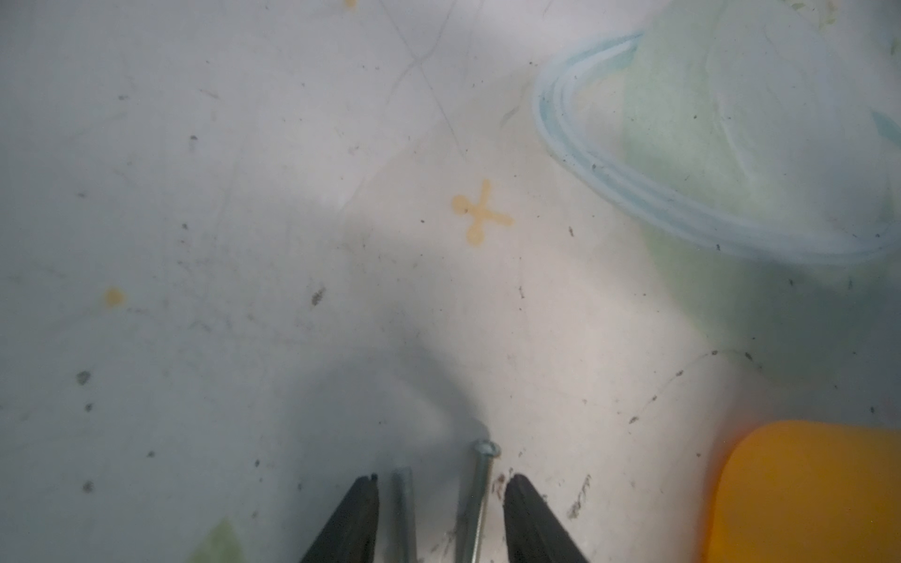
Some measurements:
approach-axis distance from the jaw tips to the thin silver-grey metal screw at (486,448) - 0.013 meters
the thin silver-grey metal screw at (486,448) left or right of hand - Right
